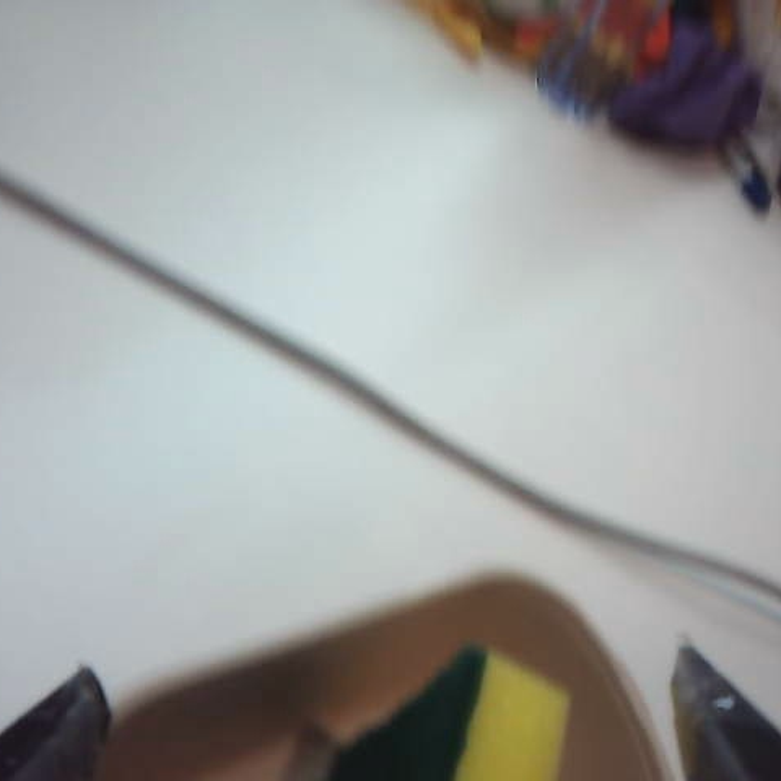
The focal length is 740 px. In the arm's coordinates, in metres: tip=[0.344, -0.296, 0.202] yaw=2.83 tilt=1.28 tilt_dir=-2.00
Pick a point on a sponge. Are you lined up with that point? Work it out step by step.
Sponge: at (485, 723)
Where the gripper would land if it went straight down: below the picture
Error right in the picture ≈ 0.047 m
Error up in the picture ≈ 0.026 m
Picture right, in the arm's axes = (cos(yaw), sin(yaw)) = (cos(2.83), sin(2.83)) = (-0.952, 0.307)
Picture up, in the arm's axes = (-sin(yaw), cos(yaw)) = (-0.307, -0.952)
Move = error right × picture right + error up × picture up = 0.047 × (-0.952, 0.307) + 0.026 × (-0.307, -0.952) = (-0.053, -0.010) m
New position = tip + move = (0.344, -0.296) + (-0.053, -0.010) = (0.291, -0.306) m
Distance to move = √((-0.053)² + (-0.010)²) = 0.054 m
Lined up (within 0.02 m)? 0.054 ≥ 0.02, so no
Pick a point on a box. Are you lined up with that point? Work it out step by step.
Box: at (235, 716)
Where the gripper would land if it went straight down: below the picture
Error right in the picture ≈ -0.001 m
Error up in the picture ≈ 0.043 m
Picture right, in the arm's axes = (cos(yaw), sin(yaw)) = (cos(2.83), sin(2.83)) = (-0.952, 0.307)
Picture up, in the arm's axes = (-sin(yaw), cos(yaw)) = (-0.307, -0.952)
Move = error right × picture right + error up × picture up = -0.001 × (-0.952, 0.307) + 0.043 × (-0.307, -0.952) = (-0.012, -0.041) m
New position = tip + move = (0.344, -0.296) + (-0.012, -0.041) = (0.332, -0.337) m
Distance to move = √((-0.012)² + (-0.041)²) = 0.043 m
Lined up (within 0.02 m)? 0.043 ≥ 0.02, so no
